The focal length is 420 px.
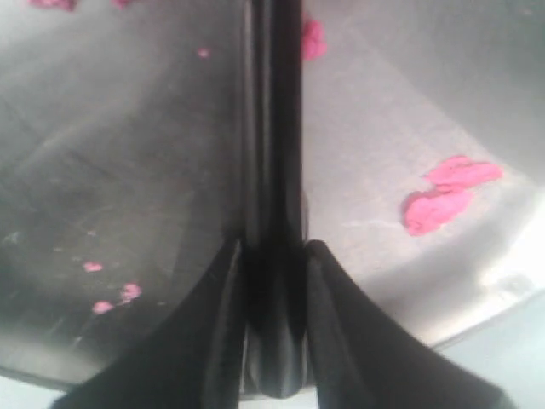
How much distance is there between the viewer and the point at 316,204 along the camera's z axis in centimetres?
12.3

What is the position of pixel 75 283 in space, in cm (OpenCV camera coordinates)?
(-5.7, 2.8, 12.3)

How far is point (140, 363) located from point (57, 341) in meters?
0.072

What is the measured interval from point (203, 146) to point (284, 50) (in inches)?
1.28

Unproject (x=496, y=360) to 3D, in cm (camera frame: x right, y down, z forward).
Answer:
(8.9, 6.9, 16.9)

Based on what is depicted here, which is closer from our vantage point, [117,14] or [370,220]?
[117,14]

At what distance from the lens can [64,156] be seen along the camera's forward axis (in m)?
0.108

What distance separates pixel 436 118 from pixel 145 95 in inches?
3.05

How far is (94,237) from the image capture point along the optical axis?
0.389 feet

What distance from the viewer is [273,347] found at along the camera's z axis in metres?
0.117

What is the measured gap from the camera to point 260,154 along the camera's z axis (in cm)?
10.7

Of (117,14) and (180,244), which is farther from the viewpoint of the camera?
(180,244)

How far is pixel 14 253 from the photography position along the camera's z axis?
0.116 metres

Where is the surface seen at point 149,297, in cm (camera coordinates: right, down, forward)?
(-3.7, 3.4, 12.9)

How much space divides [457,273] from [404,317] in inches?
0.88

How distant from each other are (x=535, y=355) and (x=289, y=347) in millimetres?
117

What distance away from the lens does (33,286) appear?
12.0 cm

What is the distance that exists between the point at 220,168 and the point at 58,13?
0.052m

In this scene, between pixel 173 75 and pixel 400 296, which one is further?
pixel 400 296

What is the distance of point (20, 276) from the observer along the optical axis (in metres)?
0.118

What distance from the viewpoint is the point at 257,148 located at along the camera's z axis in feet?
0.350
